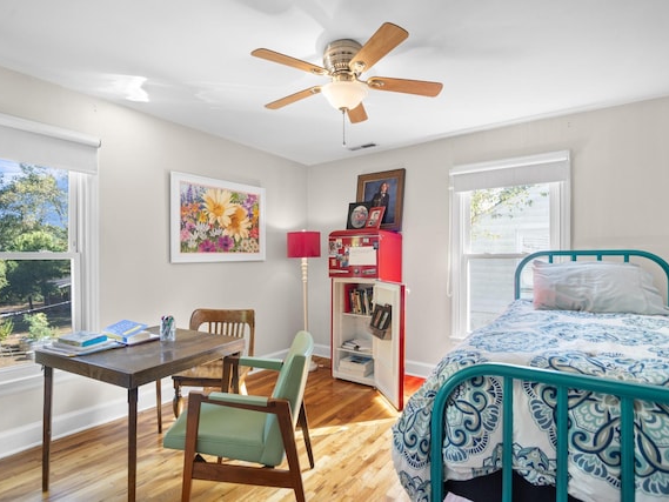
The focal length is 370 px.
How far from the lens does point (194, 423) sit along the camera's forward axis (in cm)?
155

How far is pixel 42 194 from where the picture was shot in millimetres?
2439

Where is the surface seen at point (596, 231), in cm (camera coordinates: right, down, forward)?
(202, -15, 296)

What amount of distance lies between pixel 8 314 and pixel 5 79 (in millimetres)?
1446

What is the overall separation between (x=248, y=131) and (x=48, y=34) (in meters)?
1.64

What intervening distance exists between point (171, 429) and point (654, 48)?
3.17 meters

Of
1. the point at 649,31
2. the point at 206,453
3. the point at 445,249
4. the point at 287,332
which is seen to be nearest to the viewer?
the point at 206,453

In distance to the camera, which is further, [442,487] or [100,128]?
[100,128]

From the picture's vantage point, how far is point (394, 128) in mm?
3344

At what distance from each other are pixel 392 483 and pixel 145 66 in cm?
277

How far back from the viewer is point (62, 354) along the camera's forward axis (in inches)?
69.9

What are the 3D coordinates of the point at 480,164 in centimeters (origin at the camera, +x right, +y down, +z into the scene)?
(130, -78, 339)

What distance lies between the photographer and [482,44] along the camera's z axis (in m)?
2.03

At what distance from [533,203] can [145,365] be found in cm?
313

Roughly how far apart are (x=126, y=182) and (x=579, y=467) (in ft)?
10.0

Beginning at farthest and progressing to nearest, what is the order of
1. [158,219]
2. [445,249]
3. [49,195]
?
1. [445,249]
2. [158,219]
3. [49,195]

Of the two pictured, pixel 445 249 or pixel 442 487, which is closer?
pixel 442 487

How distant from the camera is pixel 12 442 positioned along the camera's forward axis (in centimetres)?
222

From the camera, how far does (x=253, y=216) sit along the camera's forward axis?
380 cm

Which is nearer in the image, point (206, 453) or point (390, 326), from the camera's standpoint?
point (206, 453)

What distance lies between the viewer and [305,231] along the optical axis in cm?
429

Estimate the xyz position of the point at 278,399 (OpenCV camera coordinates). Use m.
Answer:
(-0.23, 0.61, 1.52)

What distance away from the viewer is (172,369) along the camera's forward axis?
1732 mm
